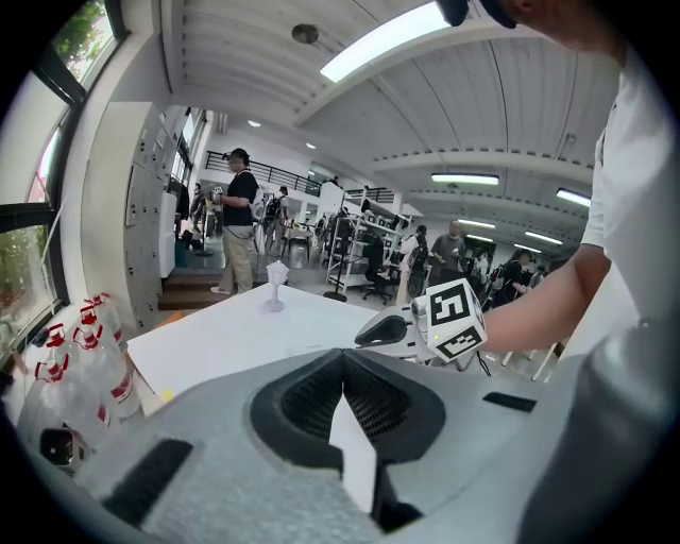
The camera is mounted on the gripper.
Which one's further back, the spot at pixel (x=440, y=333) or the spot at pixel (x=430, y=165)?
the spot at pixel (x=430, y=165)
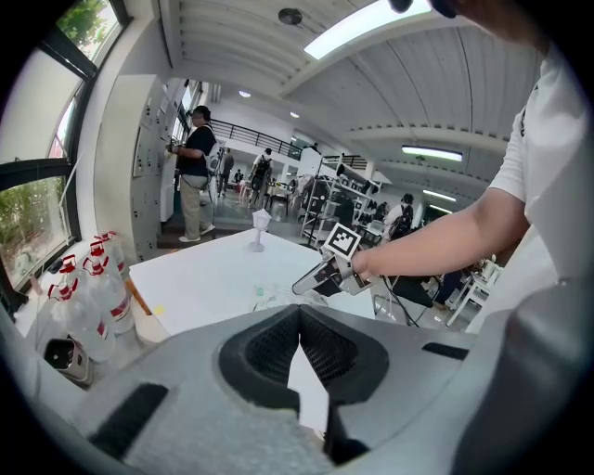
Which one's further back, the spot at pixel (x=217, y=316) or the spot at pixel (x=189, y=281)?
the spot at pixel (x=189, y=281)
